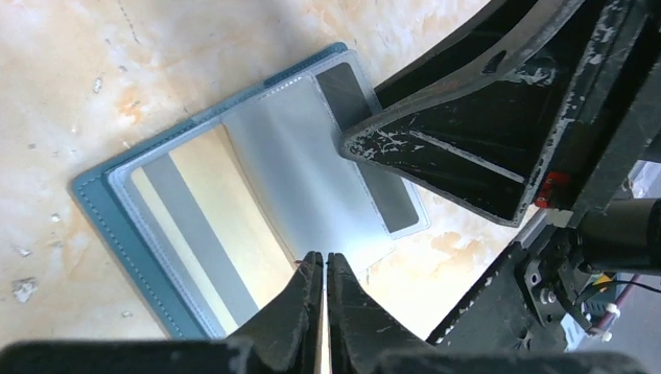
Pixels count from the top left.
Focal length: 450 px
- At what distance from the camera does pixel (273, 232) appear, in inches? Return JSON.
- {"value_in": 8.9}
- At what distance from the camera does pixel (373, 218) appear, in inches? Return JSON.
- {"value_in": 8.5}
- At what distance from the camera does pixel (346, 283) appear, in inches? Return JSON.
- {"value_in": 4.5}
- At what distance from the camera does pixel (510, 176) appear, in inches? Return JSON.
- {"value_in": 6.4}
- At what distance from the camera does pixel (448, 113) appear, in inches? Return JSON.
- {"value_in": 6.6}
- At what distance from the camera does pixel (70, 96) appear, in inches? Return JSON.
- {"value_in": 7.0}
